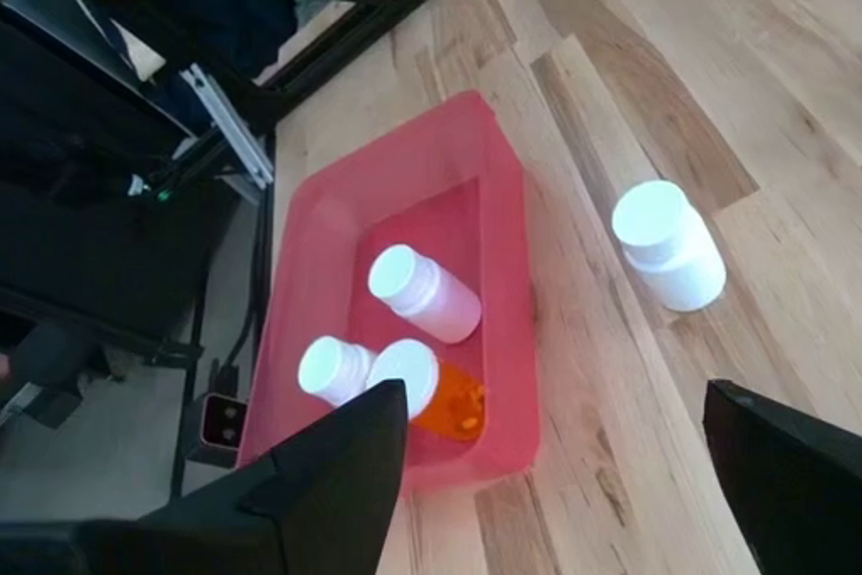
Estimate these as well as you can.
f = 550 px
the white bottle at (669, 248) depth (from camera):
25 cm.
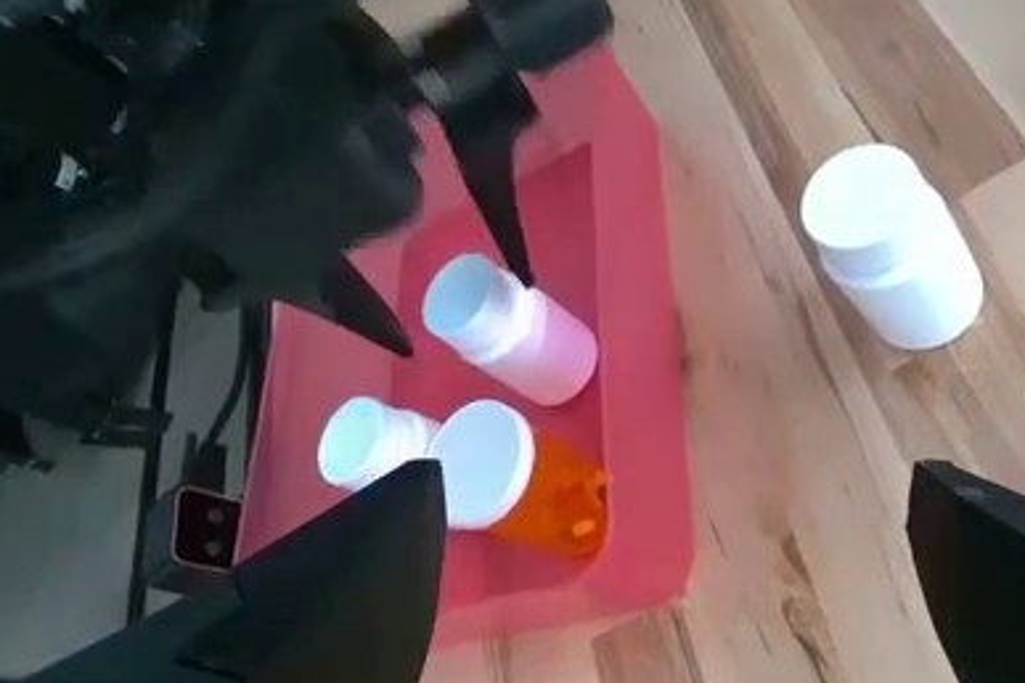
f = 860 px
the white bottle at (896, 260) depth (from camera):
25 cm.
